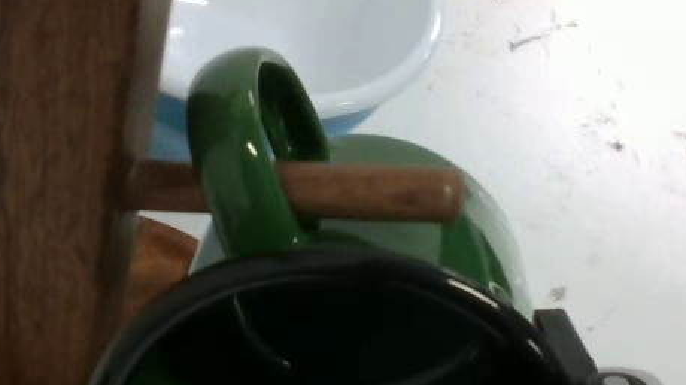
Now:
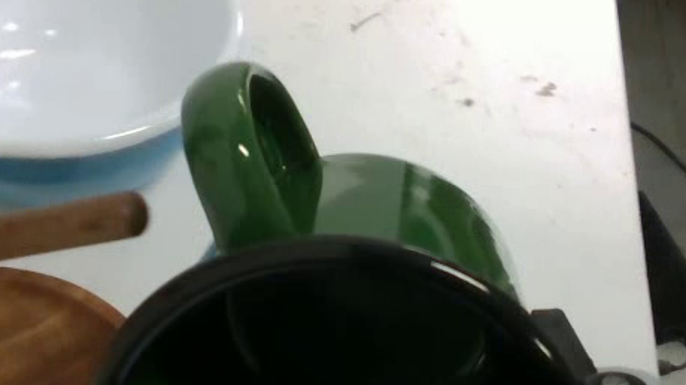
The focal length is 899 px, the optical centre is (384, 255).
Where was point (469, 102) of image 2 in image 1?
[618, 146]
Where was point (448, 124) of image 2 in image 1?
[596, 164]
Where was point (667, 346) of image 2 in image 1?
out of view
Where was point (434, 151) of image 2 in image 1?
[580, 189]
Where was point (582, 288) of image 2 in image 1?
out of view
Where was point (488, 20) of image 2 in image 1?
[644, 66]
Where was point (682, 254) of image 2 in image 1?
out of view
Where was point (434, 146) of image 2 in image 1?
[580, 185]
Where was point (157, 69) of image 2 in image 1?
[326, 47]
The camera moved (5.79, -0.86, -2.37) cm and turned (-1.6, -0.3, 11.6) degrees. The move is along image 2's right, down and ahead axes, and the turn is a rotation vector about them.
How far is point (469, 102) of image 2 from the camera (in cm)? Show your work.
Match in image 1: (618, 146)
Lens distortion: small
Corrected for the turn = (618, 146) rotated by (1.6, 0.3, -11.6) degrees = (595, 75)
Parallax in x = 595 - 469 = 126 px
Pixels from centre = 595 - 384 = 211 px
Depth = (focal length × move right - pixels from centre × move ahead) / parallax = (899 × 5.79 - 211 × (-2.37)) / 126 = (5205.21 - (-500.07)) / 126 = 5705.28 / 126 = 45.3 cm
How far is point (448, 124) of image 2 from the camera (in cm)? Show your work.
Match in image 1: (596, 164)
Lens distortion: small
Corrected for the turn = (596, 164) rotated by (1.6, 0.3, -11.6) degrees = (576, 97)
Parallax in x = 576 - 448 = 128 px
Pixels from centre = 576 - 384 = 192 px
Depth = (focal length × move right - pixels from centre × move ahead) / parallax = (899 × 5.79 - 192 × (-2.37)) / 128 = (5205.21 - (-455.04)) / 128 = 5660.25 / 128 = 44.2 cm
